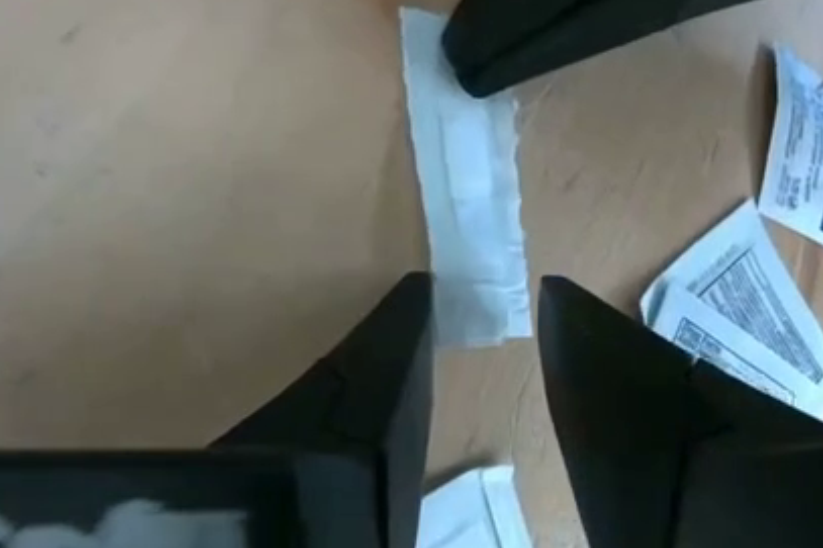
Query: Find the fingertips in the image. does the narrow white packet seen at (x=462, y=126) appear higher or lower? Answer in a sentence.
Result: In the image, the narrow white packet seen at (x=462, y=126) appears higher than the fingertips.
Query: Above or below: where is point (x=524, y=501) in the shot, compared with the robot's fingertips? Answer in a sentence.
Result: Point (x=524, y=501) appears below the robot's fingertips in the shot.
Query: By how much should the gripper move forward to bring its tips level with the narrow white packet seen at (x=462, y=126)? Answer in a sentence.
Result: To be level with the narrow white packet seen at (x=462, y=126), the gripper must still advance 1.7 cm.
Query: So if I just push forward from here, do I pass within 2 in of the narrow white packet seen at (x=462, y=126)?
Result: Yes.
